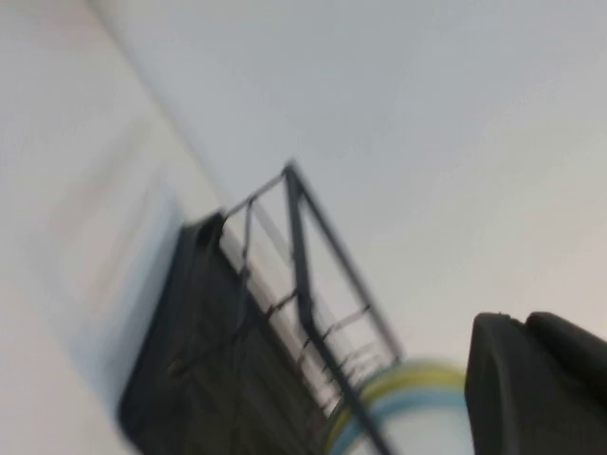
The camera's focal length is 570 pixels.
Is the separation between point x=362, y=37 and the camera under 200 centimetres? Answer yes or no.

yes

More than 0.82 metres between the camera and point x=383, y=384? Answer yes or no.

no

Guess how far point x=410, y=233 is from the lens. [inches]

31.0 inches

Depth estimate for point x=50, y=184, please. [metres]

0.435 metres

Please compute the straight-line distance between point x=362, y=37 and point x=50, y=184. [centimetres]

41.4 centimetres

